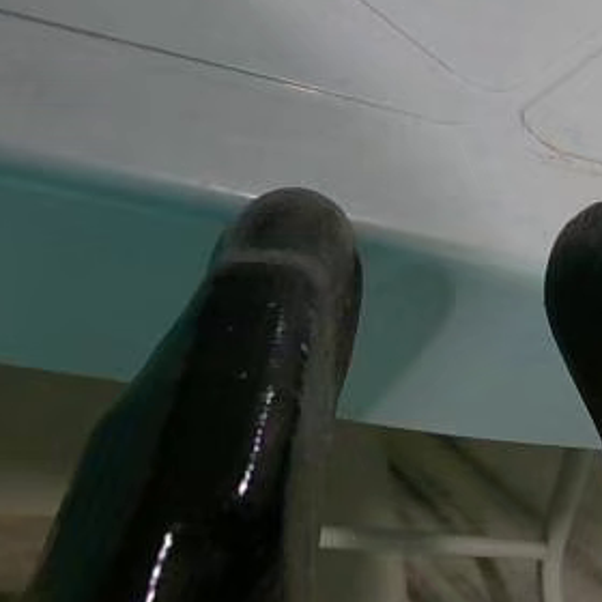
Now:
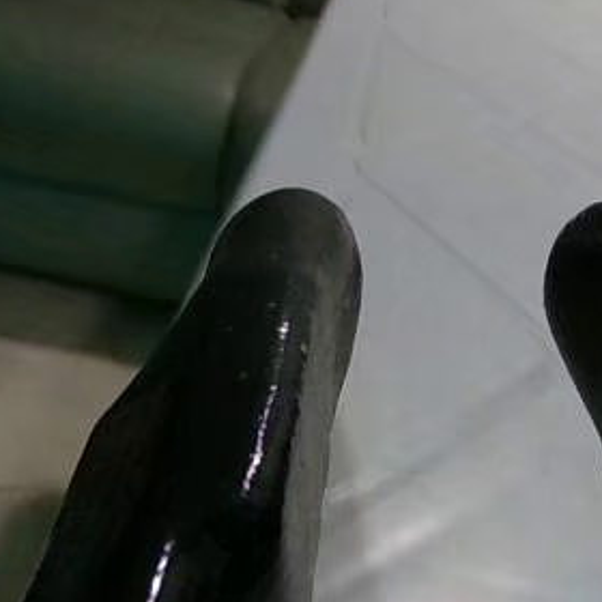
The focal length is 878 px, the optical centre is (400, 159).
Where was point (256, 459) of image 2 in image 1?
on the gripper
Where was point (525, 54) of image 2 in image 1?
out of view
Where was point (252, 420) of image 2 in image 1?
on the gripper
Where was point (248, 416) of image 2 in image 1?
on the gripper
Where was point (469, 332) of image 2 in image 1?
out of view
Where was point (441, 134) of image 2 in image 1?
out of view
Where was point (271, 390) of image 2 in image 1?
on the gripper
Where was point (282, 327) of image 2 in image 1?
on the gripper
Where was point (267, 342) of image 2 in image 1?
on the gripper
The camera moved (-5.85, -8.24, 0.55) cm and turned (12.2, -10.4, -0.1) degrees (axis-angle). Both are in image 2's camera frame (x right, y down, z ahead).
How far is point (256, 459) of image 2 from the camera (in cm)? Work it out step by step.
In image 1: it moves with the camera, so can't triangulate
Estimated depth ≈ 5.8 cm
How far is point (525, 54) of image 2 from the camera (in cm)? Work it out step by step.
In image 1: out of view, so can't triangulate
Estimated depth ≈ 49.4 cm
